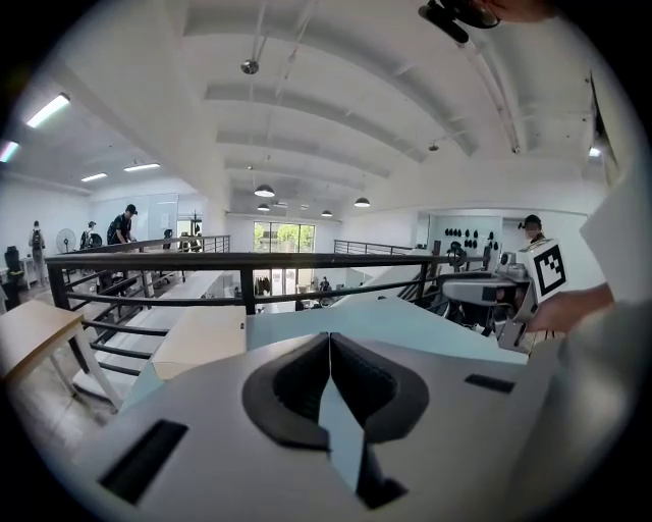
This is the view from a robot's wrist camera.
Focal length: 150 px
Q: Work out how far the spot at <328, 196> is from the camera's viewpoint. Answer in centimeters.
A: Approx. 619.0 cm
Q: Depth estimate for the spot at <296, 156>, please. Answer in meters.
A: Approx. 4.153 m
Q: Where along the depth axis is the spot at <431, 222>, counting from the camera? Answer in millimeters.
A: Approx. 5186 mm
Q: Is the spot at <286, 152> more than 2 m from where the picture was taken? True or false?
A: True
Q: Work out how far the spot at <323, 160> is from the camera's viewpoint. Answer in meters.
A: Approx. 4.309 m
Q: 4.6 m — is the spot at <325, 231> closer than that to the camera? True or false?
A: False
